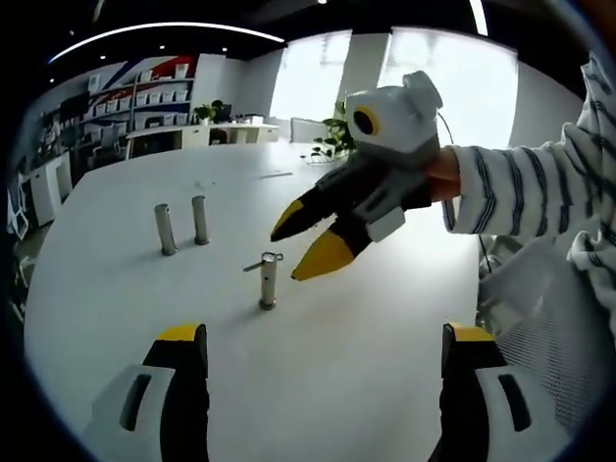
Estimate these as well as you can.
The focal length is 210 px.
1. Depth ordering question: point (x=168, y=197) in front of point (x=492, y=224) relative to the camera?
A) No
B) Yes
A)
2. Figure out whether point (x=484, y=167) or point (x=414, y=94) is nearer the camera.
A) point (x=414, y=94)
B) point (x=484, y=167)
A)
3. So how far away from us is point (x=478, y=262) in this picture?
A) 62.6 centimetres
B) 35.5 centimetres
B)
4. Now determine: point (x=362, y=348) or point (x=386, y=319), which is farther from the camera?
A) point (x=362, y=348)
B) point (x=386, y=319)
B)
